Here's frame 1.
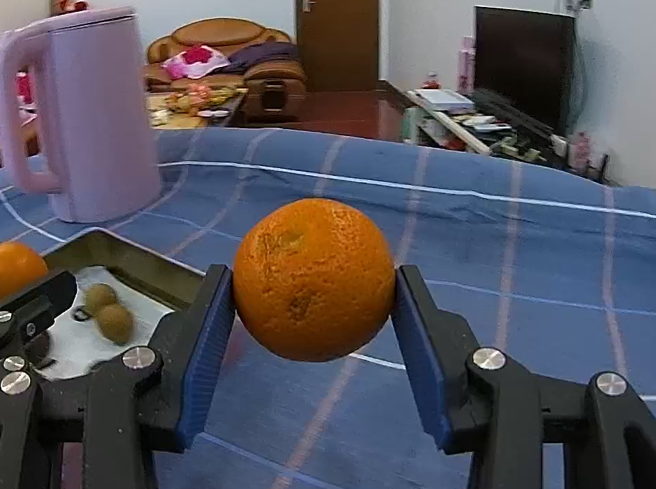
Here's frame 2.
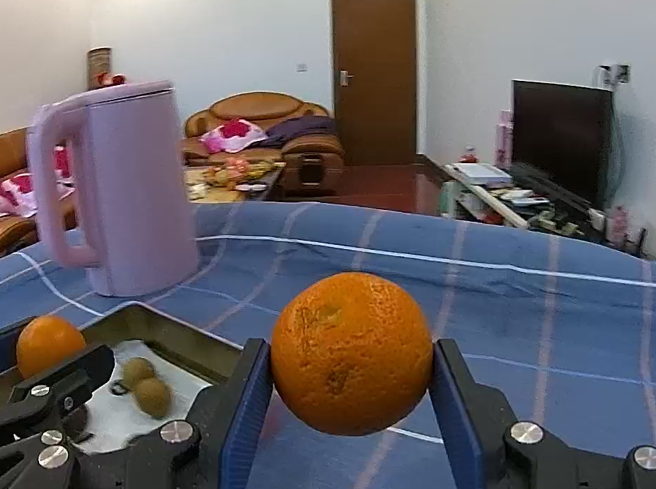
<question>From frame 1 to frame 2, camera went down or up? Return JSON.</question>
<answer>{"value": "up"}</answer>
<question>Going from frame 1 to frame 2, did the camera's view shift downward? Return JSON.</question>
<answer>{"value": "no"}</answer>
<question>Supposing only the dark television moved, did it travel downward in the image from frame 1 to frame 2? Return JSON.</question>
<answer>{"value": "yes"}</answer>
